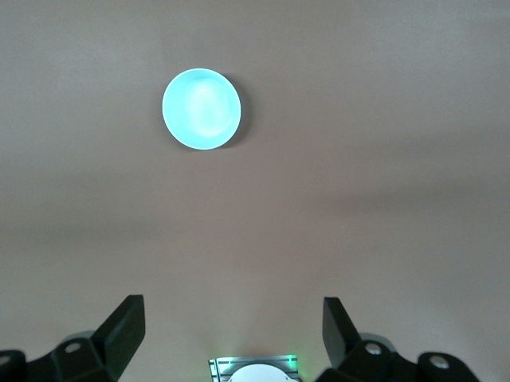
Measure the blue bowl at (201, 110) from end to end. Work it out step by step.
Physical size ≈ 12.3 cm
Edges: (202, 68), (202, 150)
Size in pixels = 150 − 68 = 82 px
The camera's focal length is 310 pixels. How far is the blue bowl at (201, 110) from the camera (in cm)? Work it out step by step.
Depth = focal length × physical size / size in pixels = 310 × 12.3 / 82 = 46.5 cm
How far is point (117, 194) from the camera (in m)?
0.561
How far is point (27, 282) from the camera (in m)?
0.631
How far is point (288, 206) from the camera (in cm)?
56.0
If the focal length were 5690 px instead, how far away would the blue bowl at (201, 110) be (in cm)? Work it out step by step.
Depth = focal length × physical size / size in pixels = 5690 × 12.3 / 82 = 853.5 cm
